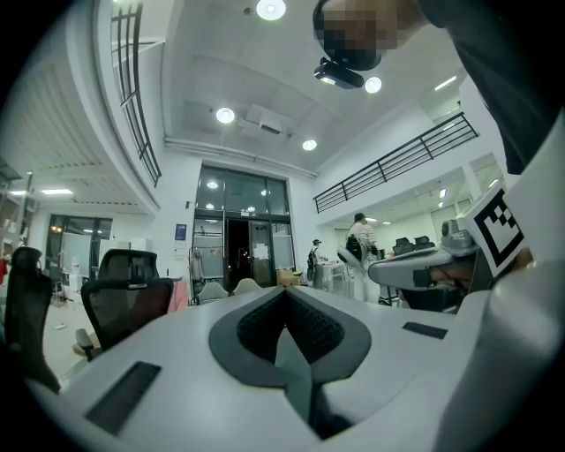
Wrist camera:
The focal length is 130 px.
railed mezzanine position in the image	(398, 159)
